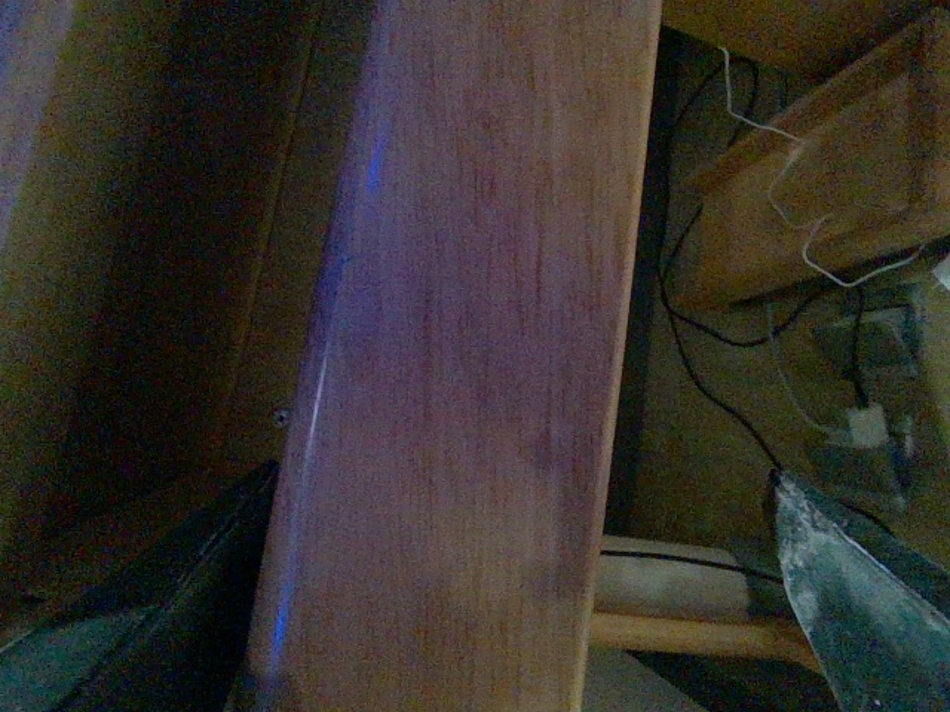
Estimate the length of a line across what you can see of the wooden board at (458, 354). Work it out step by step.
Actual size: about 4.3 cm
Endpoints: (309, 336), (619, 375)
Size in the image = sqrt((619 - 309)^2 + (375 - 336)^2) = 312 px
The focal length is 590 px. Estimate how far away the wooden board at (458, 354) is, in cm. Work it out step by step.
Distance from the camera = focal length * actual size / size in the image = 590 * 4.3 / 312 = 8.1 cm
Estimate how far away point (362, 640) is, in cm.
7.5
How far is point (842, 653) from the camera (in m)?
0.083
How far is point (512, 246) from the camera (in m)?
0.083
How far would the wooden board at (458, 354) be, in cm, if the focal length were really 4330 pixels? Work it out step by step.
Distance from the camera = focal length * actual size / size in the image = 4330 * 4.3 / 312 = 59.7 cm
